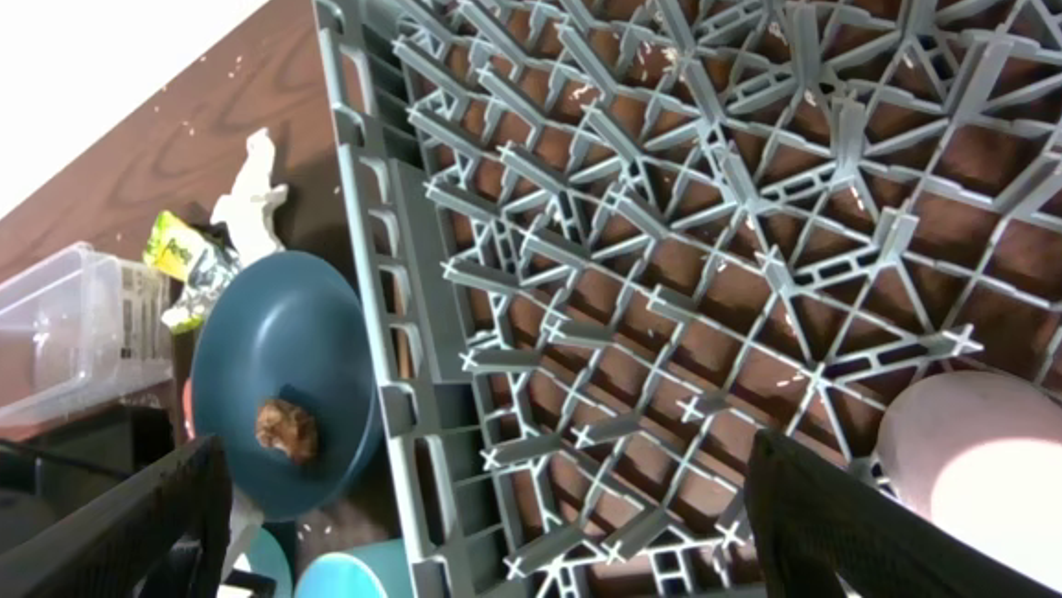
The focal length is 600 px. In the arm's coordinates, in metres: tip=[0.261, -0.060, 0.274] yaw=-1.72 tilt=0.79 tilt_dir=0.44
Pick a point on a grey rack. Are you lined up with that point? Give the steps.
Grey rack: pixel (486, 223)
Spot straight below the gripper: (738, 414)
Error right in the picture ≈ -0.157 m
Error up in the picture ≈ 0.127 m
Picture right, in the arm's axes = (cos(yaw), sin(yaw)) = (cos(-1.72), sin(-1.72)) = (-0.149, -0.989)
Picture up, in the arm's axes = (-sin(yaw), cos(yaw)) = (0.989, -0.149)
Move = error right · picture right + error up · picture up = -0.157 · (-0.149, -0.989) + 0.127 · (0.989, -0.149) = (0.149, 0.136) m
Goal = tip + move = (0.261, -0.060) + (0.149, 0.136) = (0.410, 0.076) m
Length of the move = √(0.149² + 0.136²) = 0.202 m
Lined up (within 0.02 m)? 0.202 ≥ 0.02, so no
